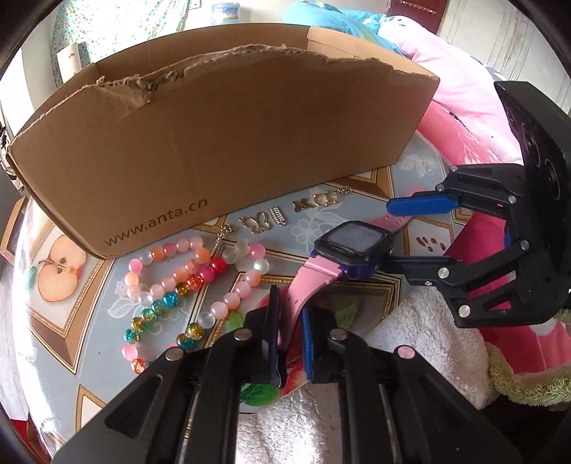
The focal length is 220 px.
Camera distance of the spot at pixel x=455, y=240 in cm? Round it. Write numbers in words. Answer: Seventeen centimetres.
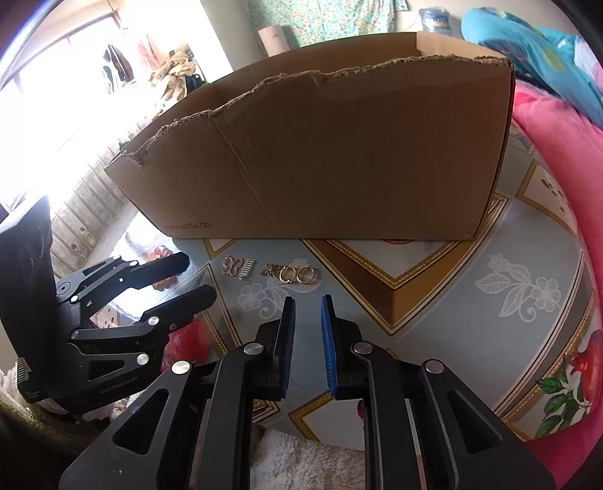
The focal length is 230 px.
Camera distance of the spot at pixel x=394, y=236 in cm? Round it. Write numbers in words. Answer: Fourteen centimetres.
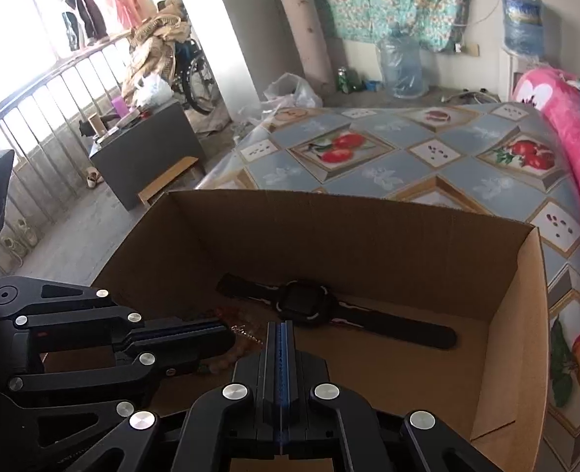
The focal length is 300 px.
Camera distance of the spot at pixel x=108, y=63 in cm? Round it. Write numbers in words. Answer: One hundred ninety centimetres.
